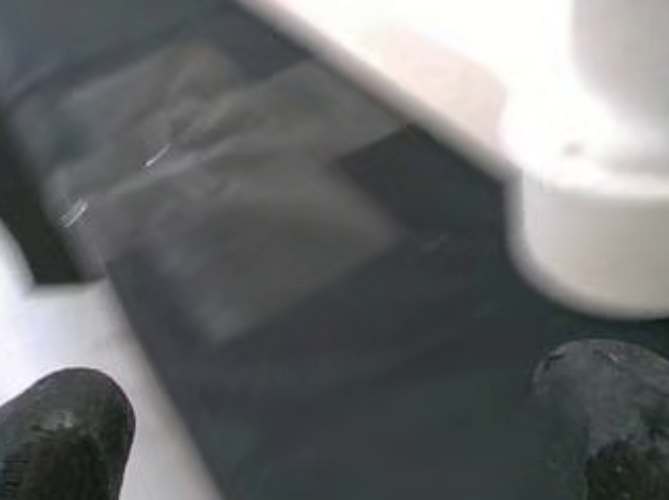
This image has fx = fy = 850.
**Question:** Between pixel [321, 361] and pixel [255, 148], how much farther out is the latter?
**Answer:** 8.1 cm.

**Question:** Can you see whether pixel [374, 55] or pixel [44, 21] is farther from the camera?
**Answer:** Pixel [44, 21].

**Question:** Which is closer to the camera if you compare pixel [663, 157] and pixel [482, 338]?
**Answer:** Pixel [663, 157].

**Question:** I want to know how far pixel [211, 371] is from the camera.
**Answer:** 26.1 cm.

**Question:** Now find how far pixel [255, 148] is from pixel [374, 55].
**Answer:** 6.0 cm.

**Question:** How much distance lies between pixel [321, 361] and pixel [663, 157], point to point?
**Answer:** 11.2 cm.

